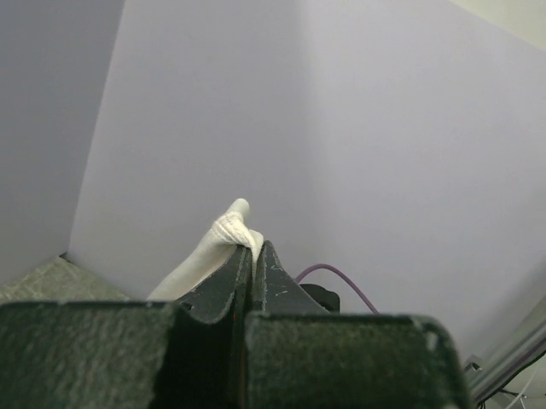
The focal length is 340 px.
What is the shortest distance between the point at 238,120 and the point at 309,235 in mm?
281

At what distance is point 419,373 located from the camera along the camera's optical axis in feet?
0.098

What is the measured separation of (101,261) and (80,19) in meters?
0.574

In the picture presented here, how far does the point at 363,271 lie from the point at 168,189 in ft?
1.538

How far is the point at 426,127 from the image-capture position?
1.955 ft

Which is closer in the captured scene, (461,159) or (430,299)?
(461,159)

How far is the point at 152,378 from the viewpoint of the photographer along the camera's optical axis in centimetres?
3.2

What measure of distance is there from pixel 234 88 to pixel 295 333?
670 millimetres

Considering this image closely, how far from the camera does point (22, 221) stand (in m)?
0.695

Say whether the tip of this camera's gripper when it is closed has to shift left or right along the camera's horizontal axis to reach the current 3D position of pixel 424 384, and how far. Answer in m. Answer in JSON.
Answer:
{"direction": "right", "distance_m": 0.019}

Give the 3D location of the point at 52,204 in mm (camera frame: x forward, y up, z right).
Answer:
(755, 4, -501)

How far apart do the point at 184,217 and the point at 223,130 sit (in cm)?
22.7

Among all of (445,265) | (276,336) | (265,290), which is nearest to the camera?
(276,336)

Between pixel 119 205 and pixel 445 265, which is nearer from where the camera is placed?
pixel 445 265

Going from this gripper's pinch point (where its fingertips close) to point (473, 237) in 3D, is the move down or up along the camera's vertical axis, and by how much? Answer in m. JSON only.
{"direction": "down", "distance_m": 0.042}

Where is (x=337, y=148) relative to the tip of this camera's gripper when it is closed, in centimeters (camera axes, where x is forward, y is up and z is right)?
(49.4, 12.9, 13.2)

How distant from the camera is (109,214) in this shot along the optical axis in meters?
0.824

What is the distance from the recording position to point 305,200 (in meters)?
0.693

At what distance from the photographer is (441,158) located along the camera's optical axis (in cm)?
60.7

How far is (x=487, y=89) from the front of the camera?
0.556 m

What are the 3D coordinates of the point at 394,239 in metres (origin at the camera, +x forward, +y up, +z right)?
(0.676, -0.066, 0.249)

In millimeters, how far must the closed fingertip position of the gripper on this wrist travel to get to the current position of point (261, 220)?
583

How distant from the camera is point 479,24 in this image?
53.1 cm

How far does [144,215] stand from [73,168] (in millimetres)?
188

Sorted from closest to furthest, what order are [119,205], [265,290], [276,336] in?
[276,336] < [265,290] < [119,205]

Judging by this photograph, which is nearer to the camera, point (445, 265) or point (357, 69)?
point (357, 69)

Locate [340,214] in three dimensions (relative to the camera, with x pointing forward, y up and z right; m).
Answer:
(0.686, -0.016, 0.141)
